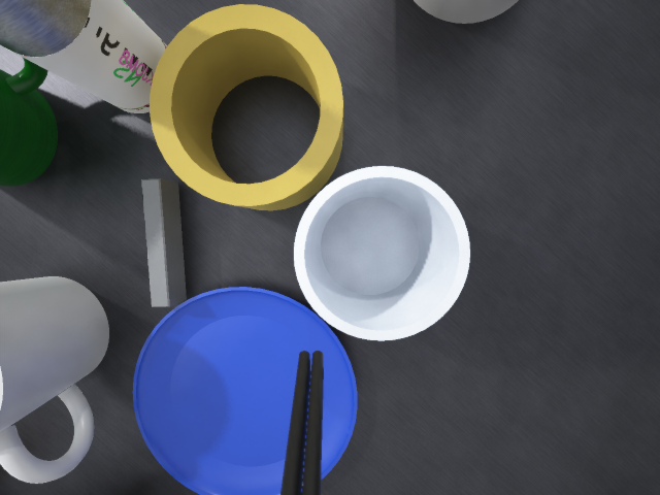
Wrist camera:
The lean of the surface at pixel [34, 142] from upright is 4 deg.
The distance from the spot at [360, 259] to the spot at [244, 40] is 5.5 inches.
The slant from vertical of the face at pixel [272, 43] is 0 deg.
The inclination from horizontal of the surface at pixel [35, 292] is 87 deg.
